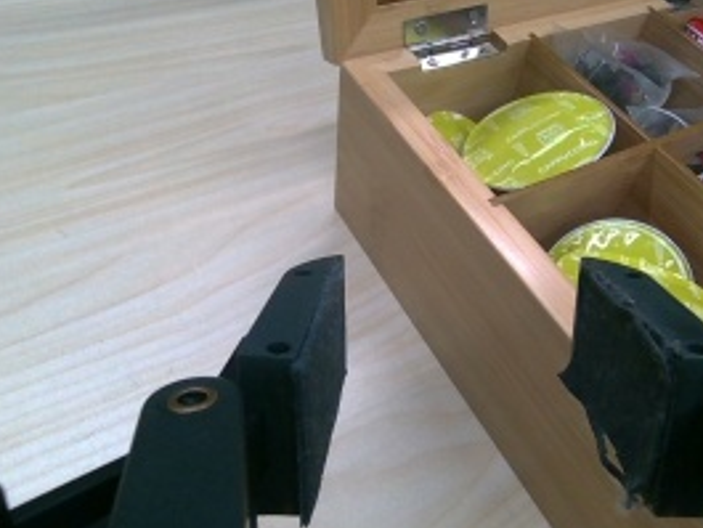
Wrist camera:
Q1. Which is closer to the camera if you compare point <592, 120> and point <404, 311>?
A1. point <592, 120>

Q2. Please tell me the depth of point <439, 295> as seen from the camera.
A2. 19.6 centimetres

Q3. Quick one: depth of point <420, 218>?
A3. 18.9 centimetres

